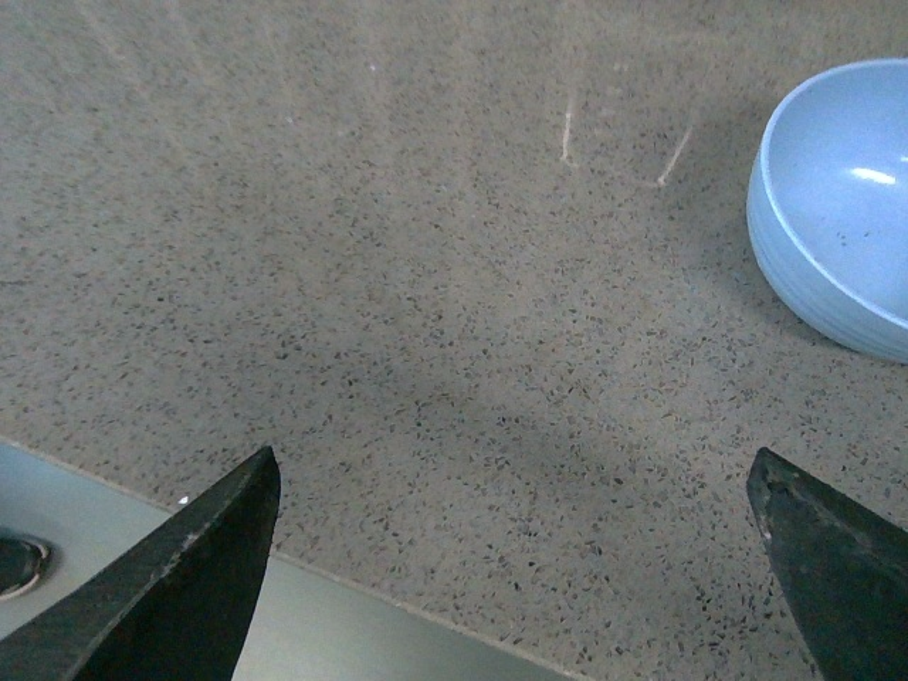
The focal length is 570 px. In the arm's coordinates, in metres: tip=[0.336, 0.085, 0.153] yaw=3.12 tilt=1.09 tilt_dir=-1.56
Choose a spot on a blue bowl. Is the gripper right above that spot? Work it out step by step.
Blue bowl: at (827, 195)
Where the gripper would land: (486, 588)
Error right in the picture ~ 0.167 m
Error up in the picture ~ 0.174 m
Picture right, in the arm's axes = (cos(yaw), sin(yaw)) = (cos(3.12), sin(3.12)) = (-1.000, 0.022)
Picture up, in the arm's axes = (-sin(yaw), cos(yaw)) = (-0.022, -1.000)
Move = error right * picture right + error up * picture up = 0.167 * (-1.000, 0.022) + 0.174 * (-0.022, -1.000) = (-0.171, -0.170) m
Target = tip + move = (0.336, 0.085) + (-0.171, -0.170) = (0.165, -0.085) m
Distance to move = sqrt((-0.171)**2 + (-0.170)**2) = 0.241 m
Lined up (within 0.02 m)? 0.241 >= 0.02, so no
